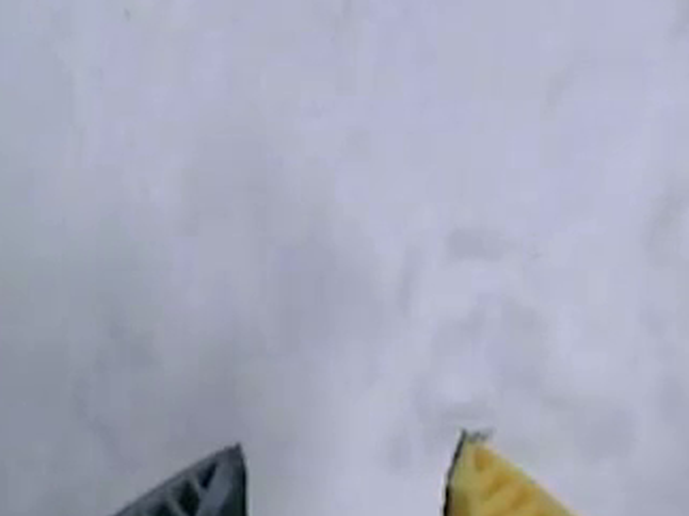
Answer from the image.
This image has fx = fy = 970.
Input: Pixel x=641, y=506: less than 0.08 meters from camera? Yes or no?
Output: no
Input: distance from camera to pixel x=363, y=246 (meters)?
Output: 0.167 meters
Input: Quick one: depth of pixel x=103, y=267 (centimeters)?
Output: 16.6 centimeters
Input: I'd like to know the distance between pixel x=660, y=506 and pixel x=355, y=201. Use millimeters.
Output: 71 millimeters
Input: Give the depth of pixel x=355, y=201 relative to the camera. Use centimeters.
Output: 16.8 centimeters
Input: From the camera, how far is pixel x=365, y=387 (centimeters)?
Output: 16.4 centimeters
